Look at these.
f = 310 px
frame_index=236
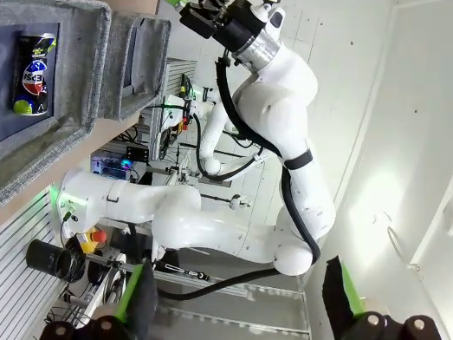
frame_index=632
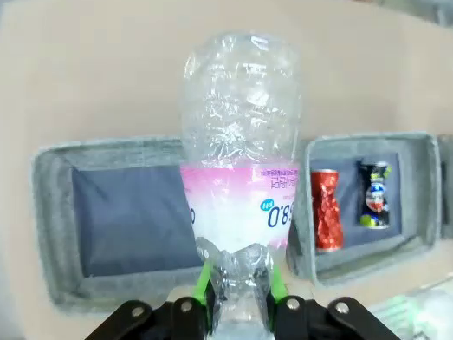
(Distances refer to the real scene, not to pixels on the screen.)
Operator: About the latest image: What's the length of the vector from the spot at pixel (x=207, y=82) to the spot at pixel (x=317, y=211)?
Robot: Looks like 15.2 inches.
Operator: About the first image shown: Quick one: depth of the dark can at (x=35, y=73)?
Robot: It's roughly 13.3 inches from the lens.
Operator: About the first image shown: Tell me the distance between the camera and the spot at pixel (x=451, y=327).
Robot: The spot at pixel (x=451, y=327) sits about 55.9 inches away.
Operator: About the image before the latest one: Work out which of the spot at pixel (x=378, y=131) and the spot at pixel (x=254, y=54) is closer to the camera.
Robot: The spot at pixel (x=254, y=54).
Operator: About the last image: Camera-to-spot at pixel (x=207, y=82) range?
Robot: That's 4.4 inches.
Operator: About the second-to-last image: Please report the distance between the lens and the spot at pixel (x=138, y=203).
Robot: 31.9 inches, roughly.
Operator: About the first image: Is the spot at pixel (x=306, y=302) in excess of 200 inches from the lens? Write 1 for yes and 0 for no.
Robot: 0
